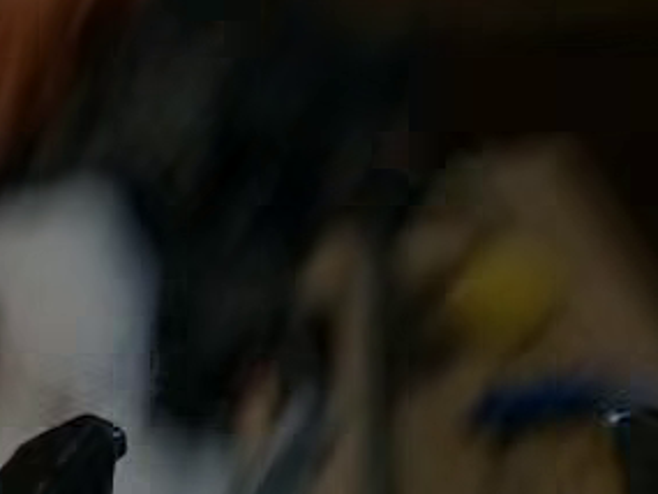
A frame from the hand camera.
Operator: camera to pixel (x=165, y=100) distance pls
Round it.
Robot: The camera is 26 centimeters from pixel (x=165, y=100).
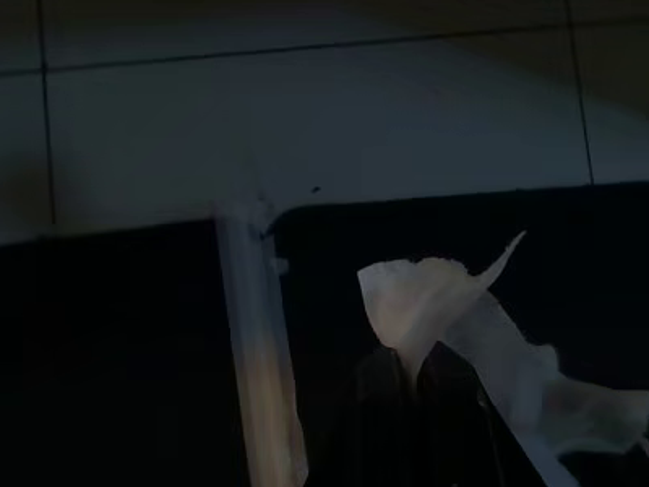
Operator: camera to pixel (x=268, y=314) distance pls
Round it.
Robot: The camera is 69 centimeters from pixel (x=268, y=314).
